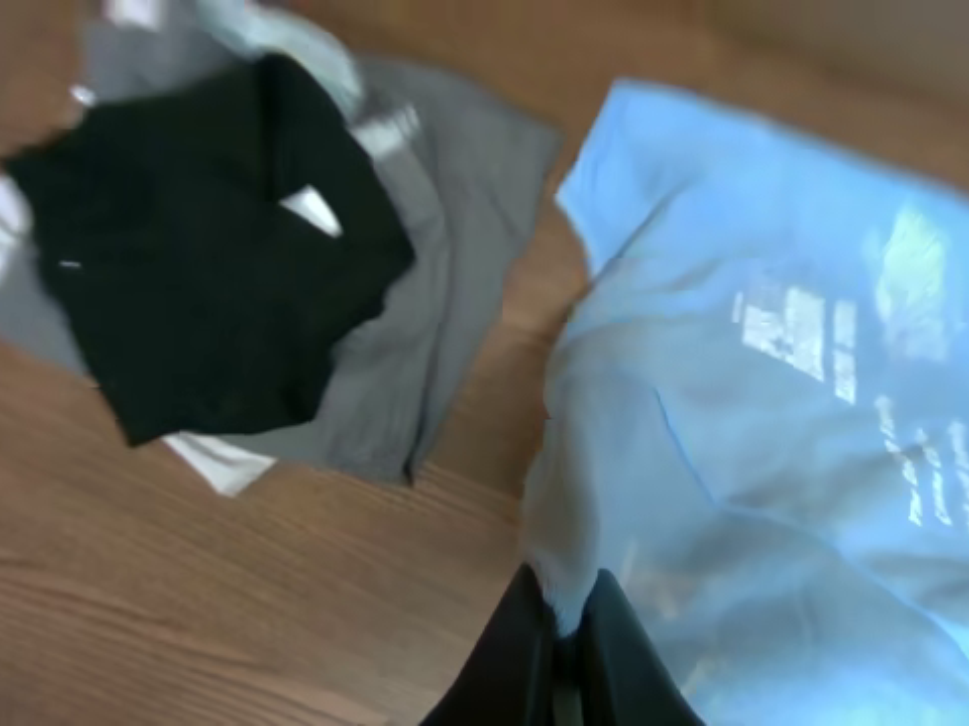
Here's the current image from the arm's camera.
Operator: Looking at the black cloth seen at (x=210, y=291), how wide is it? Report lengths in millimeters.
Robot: 192 millimeters
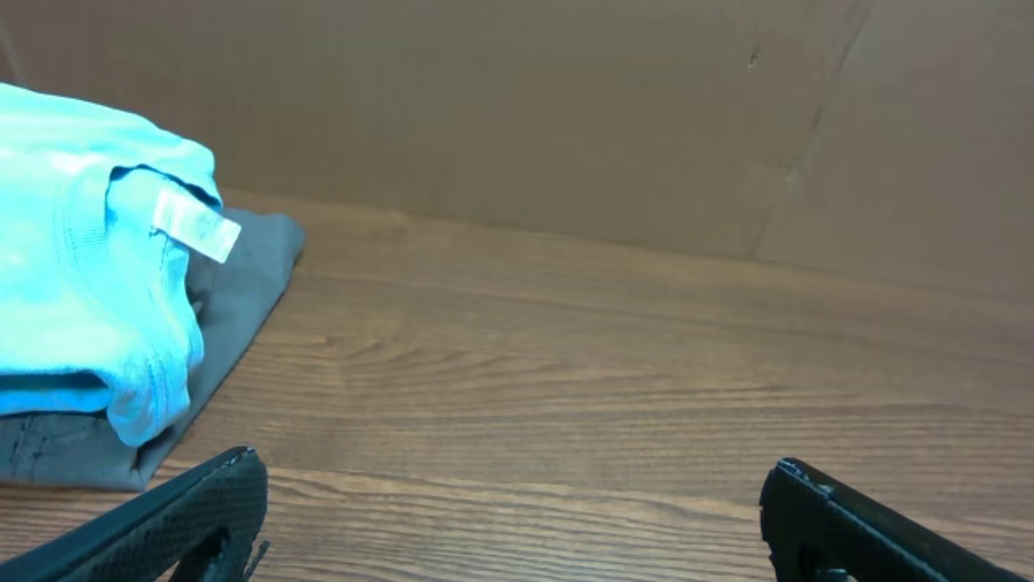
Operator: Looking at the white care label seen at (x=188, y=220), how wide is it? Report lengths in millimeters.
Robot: 27 millimeters
